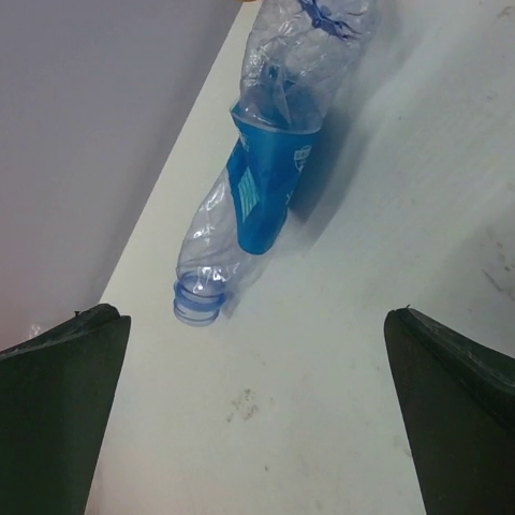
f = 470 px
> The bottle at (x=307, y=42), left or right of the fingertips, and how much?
The left/right gap between the gripper fingers and the bottle at (x=307, y=42) measures 0.020 meters to the right.
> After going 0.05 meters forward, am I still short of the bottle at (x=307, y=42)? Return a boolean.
True
